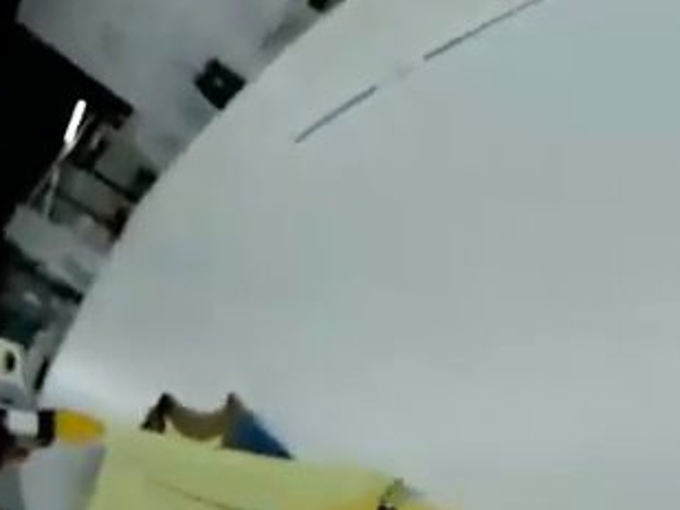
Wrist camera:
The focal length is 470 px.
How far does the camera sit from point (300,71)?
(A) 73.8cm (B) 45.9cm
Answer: A
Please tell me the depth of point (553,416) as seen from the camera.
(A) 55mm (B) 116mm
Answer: B
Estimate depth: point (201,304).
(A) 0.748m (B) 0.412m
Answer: B
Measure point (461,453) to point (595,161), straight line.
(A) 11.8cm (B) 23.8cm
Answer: A
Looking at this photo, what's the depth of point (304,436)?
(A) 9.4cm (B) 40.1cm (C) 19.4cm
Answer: C
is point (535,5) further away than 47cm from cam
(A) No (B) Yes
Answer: A
